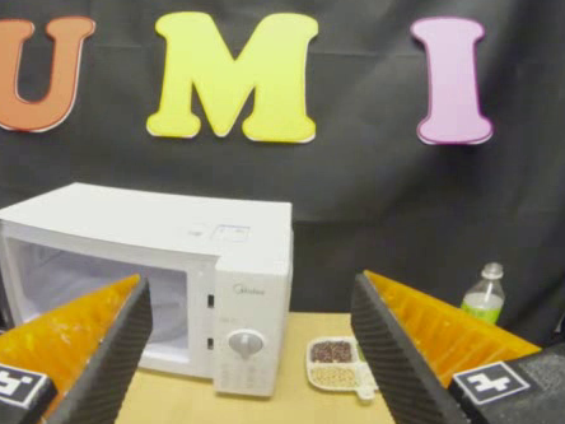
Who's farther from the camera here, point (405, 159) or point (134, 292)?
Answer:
point (405, 159)
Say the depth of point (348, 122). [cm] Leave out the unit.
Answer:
81.4
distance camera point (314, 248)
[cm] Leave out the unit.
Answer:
87.7
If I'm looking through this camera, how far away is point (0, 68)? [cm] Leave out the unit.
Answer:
68.6
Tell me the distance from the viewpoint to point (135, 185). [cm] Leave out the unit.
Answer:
84.4
